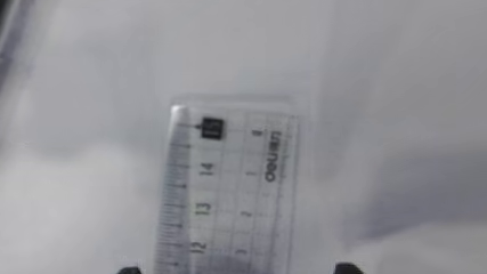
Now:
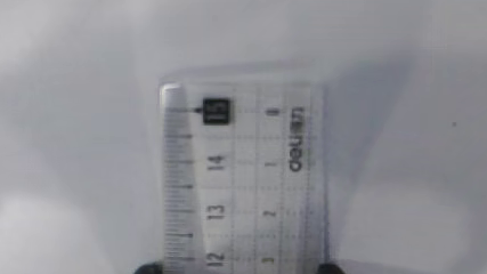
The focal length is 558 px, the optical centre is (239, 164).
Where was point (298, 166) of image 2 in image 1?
[272, 177]
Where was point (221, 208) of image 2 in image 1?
[208, 206]
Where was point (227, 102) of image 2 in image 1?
[221, 122]
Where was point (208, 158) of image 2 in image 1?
[201, 164]
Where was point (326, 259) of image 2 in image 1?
[290, 256]
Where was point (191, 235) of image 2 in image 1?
[180, 226]
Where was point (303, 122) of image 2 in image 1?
[280, 143]
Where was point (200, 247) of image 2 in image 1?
[186, 236]
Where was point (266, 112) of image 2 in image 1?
[251, 132]
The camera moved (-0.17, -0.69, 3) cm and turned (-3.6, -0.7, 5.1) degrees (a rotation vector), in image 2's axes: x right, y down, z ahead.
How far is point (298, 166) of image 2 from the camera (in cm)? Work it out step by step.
Same point in image 1: (272, 177)
Lens distortion: small
Without the rotation = (272, 177) rotated by (3.6, 0.7, -5.1) degrees = (278, 139)
Parallax in y = 139 - 166 = -27 px
Pixels from centre = 139 - 164 = -25 px
Depth = (focal length * move down - pixels from centre * move ahead) / parallax = (558 * (-0.69) - (-25) * 3) / (-27) = (-385.02 - (-75)) / (-27) = -310.02 / (-27) = 11.5 cm
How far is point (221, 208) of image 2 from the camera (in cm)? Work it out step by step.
Same point in image 1: (208, 206)
Lens distortion: small
Without the rotation = (208, 206) rotated by (3.6, 0.7, -5.1) degrees = (217, 173)
Parallax in y = 173 - 208 = -35 px
Pixels from centre = 173 - 164 = 9 px
Depth = (focal length * move down - pixels from centre * move ahead) / parallax = (558 * (-0.69) - 9 * 3) / (-35) = (-385.02 - 27) / (-35) = -412.02 / (-35) = 11.8 cm
